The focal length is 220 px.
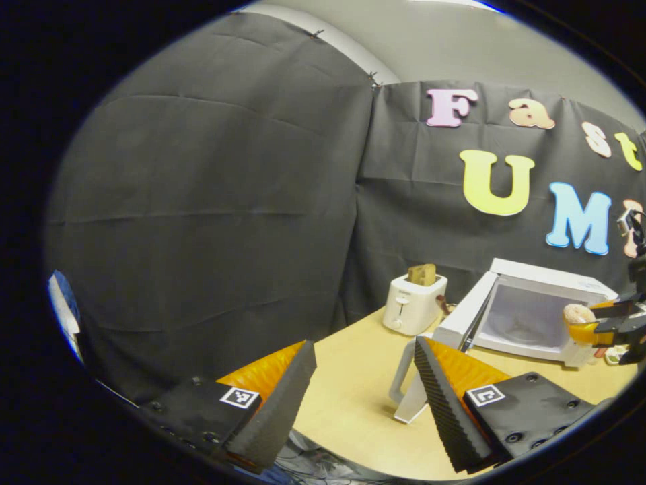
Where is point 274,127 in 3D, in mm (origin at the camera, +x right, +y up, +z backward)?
(-206, 489, -699)

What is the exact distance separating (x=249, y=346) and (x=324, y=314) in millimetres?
433

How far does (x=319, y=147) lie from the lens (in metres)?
0.86

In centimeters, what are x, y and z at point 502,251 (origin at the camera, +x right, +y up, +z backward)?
(76.9, -4.2, -69.2)

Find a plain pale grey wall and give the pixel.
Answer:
(472, 47)

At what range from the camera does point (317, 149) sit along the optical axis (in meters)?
0.86

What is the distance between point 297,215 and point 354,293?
62.0cm

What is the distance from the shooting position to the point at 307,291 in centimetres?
95.1

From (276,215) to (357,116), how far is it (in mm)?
760

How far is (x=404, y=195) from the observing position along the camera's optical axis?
974mm

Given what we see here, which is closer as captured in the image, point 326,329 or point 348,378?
point 348,378

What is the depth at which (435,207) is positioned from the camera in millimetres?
884

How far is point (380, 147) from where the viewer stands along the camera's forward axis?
3.411ft

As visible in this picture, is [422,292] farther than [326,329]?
No

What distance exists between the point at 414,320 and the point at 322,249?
1.810 feet

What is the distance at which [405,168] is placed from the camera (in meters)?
0.97

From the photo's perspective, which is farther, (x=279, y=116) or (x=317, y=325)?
(x=317, y=325)

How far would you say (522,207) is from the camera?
2.020ft
